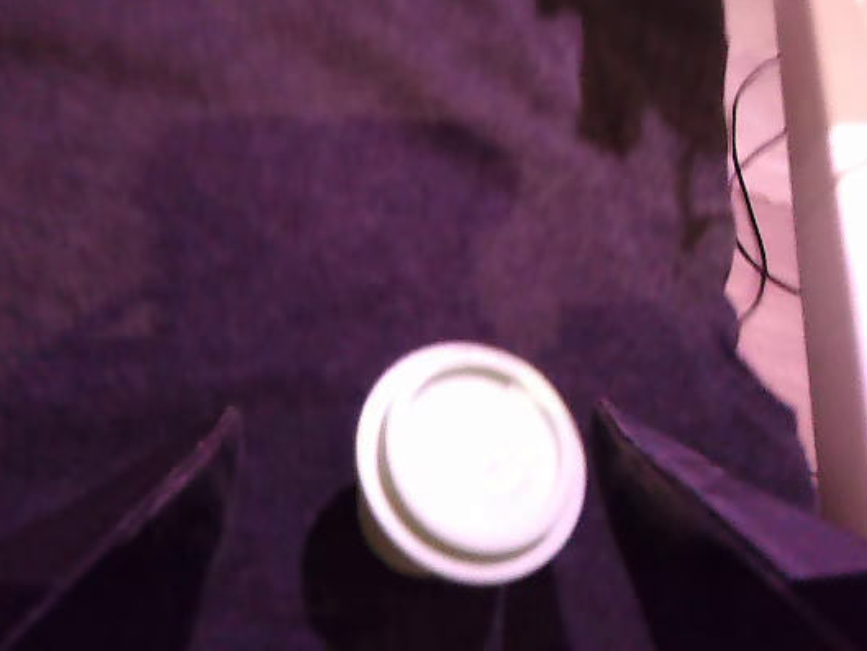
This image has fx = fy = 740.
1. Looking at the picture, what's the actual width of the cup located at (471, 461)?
Somewhere near 0.036 m.
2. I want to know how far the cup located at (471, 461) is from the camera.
About 0.109 m from the camera.
